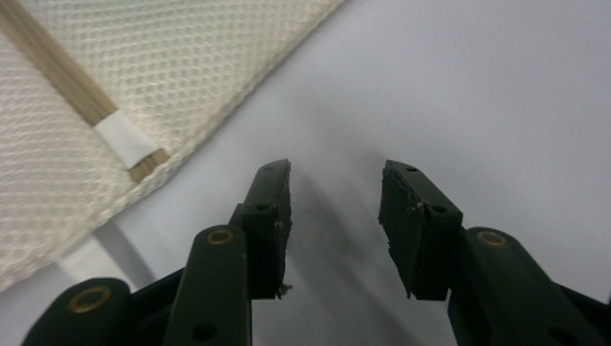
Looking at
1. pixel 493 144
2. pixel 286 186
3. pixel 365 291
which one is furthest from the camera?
pixel 493 144

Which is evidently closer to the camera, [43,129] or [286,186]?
[286,186]

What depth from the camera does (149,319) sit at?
2.42 inches

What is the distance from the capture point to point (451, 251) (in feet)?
0.252

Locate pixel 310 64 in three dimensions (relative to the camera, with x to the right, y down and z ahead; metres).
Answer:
(0.003, -0.051, 0.145)

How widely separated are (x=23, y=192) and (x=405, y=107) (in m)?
0.156

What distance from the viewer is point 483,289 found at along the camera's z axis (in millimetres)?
61

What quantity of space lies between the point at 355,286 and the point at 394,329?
2.0cm

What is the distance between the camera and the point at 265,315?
113 millimetres

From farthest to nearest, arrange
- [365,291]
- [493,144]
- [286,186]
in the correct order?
1. [493,144]
2. [365,291]
3. [286,186]

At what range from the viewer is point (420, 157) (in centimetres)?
13.4

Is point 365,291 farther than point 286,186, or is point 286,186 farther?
point 365,291

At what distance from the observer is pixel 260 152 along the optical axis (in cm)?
13.1

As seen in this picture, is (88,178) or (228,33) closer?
(88,178)

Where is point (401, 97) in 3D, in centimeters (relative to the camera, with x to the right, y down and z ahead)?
(4.4, -3.5, 14.2)

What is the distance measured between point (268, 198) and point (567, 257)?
0.127 metres

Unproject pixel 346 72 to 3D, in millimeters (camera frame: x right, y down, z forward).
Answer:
(20, -47, 145)

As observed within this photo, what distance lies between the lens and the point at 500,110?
144 mm

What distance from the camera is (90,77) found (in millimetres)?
132

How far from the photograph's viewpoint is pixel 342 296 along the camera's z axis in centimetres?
11.6

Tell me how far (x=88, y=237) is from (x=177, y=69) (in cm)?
7.6

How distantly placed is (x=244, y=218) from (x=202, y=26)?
0.355ft

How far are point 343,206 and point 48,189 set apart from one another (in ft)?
0.368
